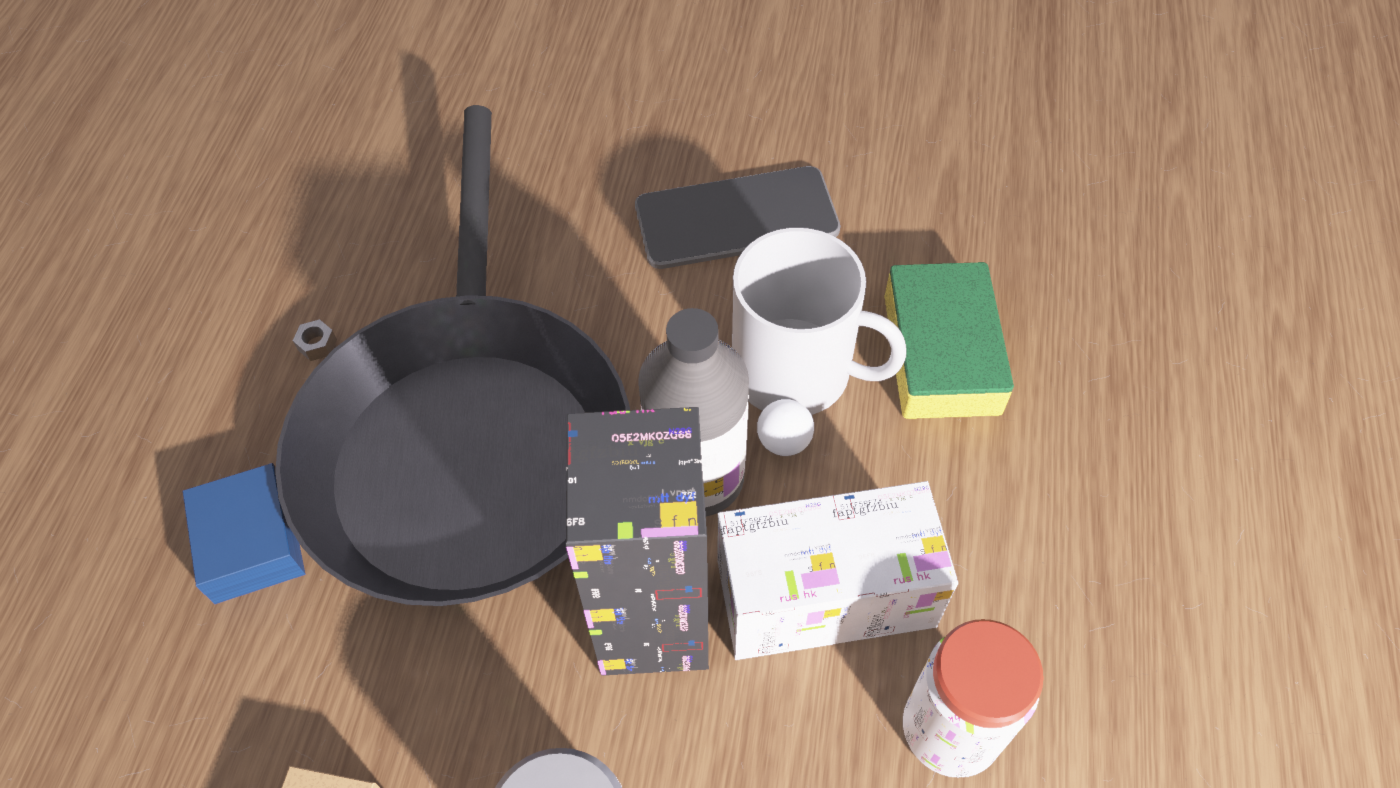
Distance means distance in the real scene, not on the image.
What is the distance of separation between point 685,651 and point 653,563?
138 mm

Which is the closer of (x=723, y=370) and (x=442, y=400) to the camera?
(x=723, y=370)

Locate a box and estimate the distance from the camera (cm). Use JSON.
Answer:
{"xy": [833, 569], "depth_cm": 67.9}

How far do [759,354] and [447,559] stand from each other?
25.3cm

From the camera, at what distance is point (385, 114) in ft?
3.25

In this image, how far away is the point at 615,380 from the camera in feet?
2.59

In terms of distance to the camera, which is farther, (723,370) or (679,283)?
(679,283)

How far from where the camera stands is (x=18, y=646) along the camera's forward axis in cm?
74.0

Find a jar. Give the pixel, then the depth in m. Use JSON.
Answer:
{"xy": [972, 697], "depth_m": 0.597}

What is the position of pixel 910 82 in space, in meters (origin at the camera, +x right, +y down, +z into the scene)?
(0.187, -0.276, 1.004)

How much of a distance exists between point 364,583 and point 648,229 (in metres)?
0.36

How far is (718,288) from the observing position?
0.89 meters

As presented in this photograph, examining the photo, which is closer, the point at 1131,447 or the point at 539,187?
the point at 1131,447

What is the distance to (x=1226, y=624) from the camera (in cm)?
73.9

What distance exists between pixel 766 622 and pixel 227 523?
362 mm

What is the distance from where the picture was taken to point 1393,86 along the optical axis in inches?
39.14

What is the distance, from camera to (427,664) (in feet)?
2.40

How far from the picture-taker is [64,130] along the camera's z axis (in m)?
0.98

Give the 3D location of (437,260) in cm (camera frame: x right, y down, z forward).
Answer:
(-21.0, -10.7, 90.4)
